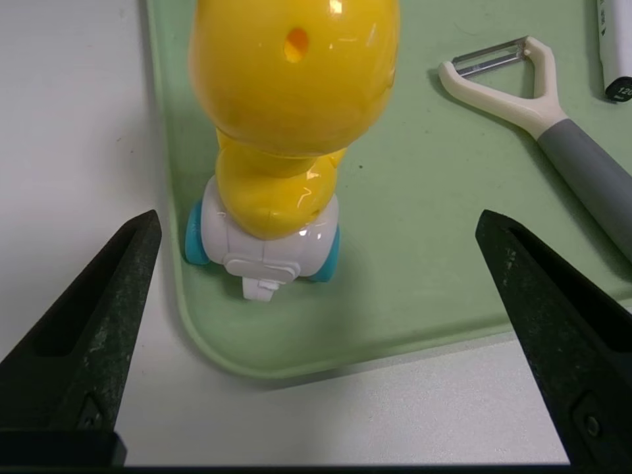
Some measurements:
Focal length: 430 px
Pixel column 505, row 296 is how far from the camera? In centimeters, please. I'd estimate 11.4 cm.
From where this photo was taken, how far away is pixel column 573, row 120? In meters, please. Somewhere near 0.237 m.
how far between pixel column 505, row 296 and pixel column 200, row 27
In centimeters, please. roughly 9.7 cm
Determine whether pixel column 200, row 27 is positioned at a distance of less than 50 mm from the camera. No
